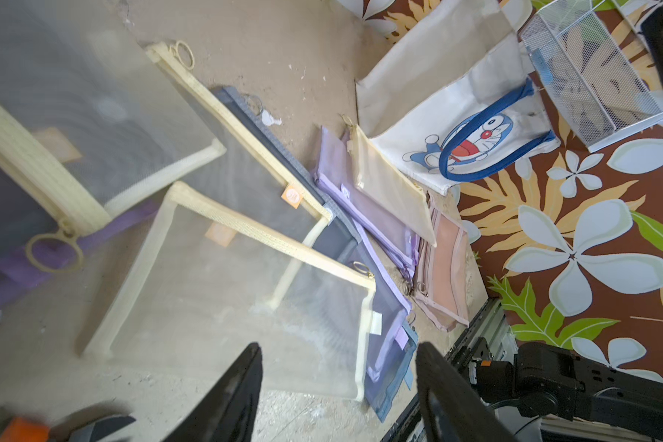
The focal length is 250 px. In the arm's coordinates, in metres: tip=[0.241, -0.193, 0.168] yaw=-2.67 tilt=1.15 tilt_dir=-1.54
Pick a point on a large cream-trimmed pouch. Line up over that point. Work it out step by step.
Large cream-trimmed pouch: pixel (236, 297)
Going straight down, the gripper lands at: (206, 360)
Error right in the picture ~ 0.014 m
Error up in the picture ~ 0.047 m
Picture right, in the arm's axes = (cos(yaw), sin(yaw)) = (cos(-2.67), sin(-2.67)) = (-0.891, -0.454)
Picture up, in the arm's axes = (-sin(yaw), cos(yaw)) = (0.454, -0.891)
Move = error right * picture right + error up * picture up = 0.014 * (-0.891, -0.454) + 0.047 * (0.454, -0.891) = (0.009, -0.048) m
Target = tip + move = (0.241, -0.193) + (0.009, -0.048) = (0.250, -0.241) m
Distance to move = sqrt(0.009**2 + (-0.048)**2) = 0.049 m
Lined up already (within 0.02 m)? 0.049 >= 0.02, so no
